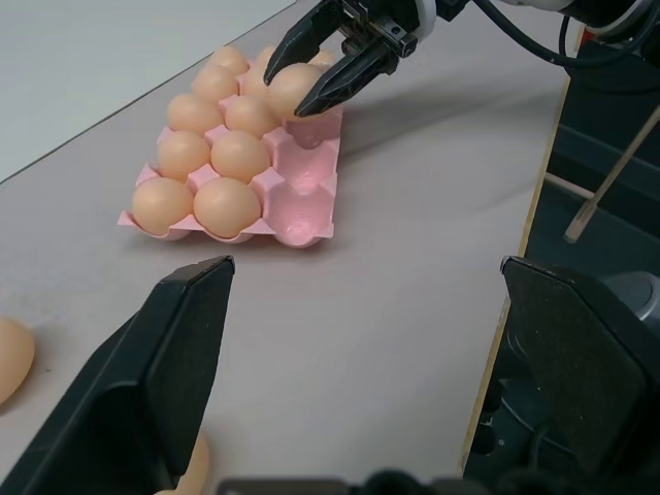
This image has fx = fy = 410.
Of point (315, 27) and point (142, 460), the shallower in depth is point (142, 460).
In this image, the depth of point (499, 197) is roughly 0.308 m.
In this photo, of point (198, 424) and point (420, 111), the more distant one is point (420, 111).
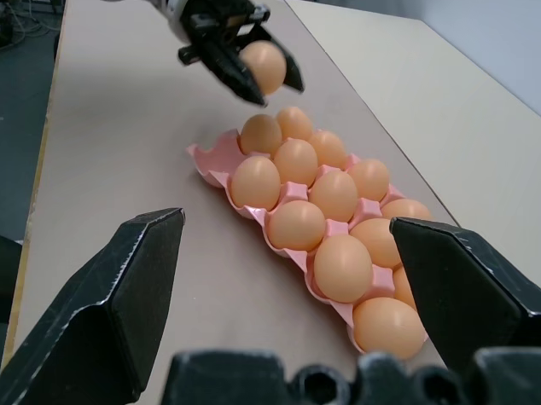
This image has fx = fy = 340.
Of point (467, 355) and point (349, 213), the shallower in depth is point (467, 355).
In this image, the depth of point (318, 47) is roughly 0.584 m.
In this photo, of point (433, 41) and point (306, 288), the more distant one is point (433, 41).
